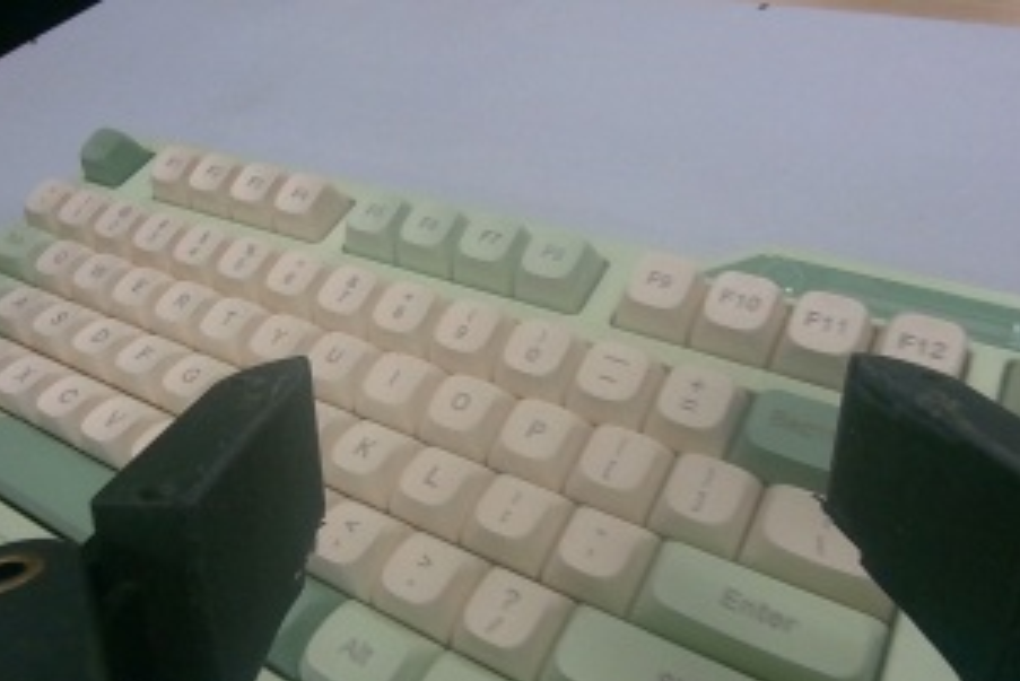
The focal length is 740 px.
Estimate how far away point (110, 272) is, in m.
0.22
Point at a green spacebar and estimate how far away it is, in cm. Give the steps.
Position in the image: (18, 462)
Opposite edges: (15, 502), (49, 439)
Apparent span = √((49 − 15)² + (502 − 439)²) = 72 px
Real span ≈ 1.7 cm
Distance = focal length × real span ÷ apparent span = 740 × 1.7 ÷ 72 = 17.5 cm
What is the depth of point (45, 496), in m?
0.17
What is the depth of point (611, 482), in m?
0.15
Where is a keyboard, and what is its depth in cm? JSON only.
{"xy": [598, 635], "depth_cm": 12.9}
